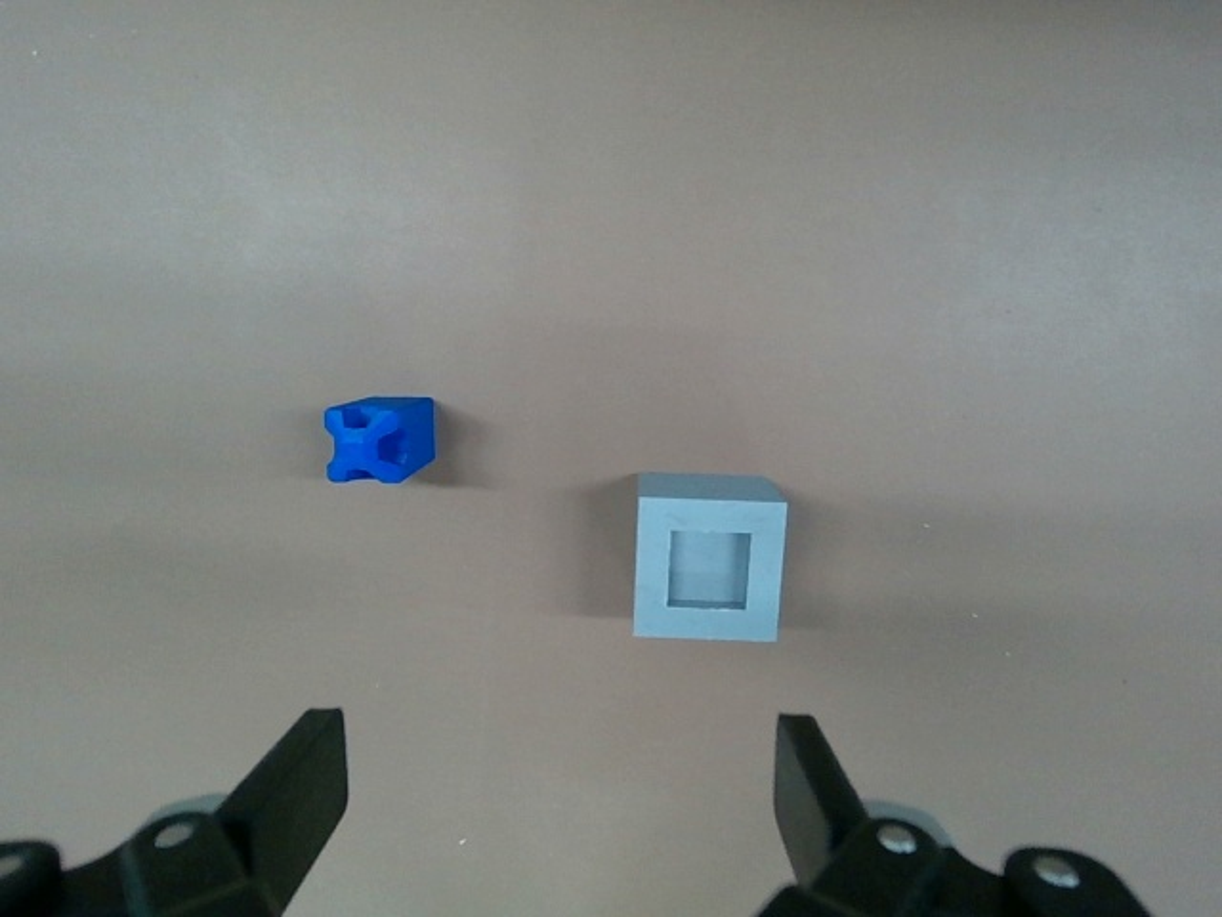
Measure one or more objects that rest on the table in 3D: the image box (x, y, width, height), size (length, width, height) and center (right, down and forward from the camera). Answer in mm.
- blue plastic block: [325, 397, 110, 86]; [49, 47, 92]; [-144, -17, 477] mm
- blue plastic block: [634, 474, 155, 168]; [96, 90, 80]; [62, 60, 492] mm

